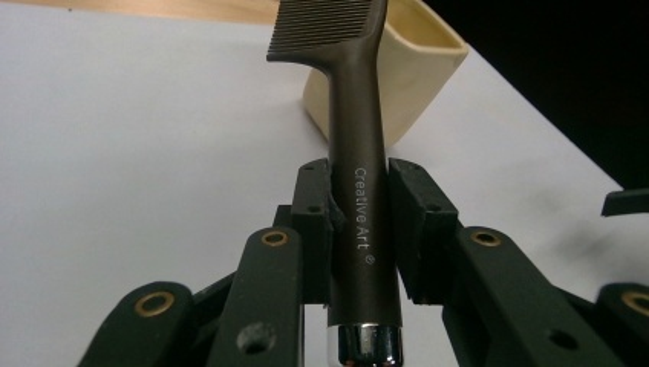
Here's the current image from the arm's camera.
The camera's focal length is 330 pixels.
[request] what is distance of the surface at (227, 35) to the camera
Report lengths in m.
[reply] 0.342
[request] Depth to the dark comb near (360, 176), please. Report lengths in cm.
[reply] 9.4
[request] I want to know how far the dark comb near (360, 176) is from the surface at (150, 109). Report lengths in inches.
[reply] 8.4
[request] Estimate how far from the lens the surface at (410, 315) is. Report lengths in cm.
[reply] 22.3
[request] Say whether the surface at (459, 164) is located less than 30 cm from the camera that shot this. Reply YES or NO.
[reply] NO
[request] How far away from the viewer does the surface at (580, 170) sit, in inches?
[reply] 18.5
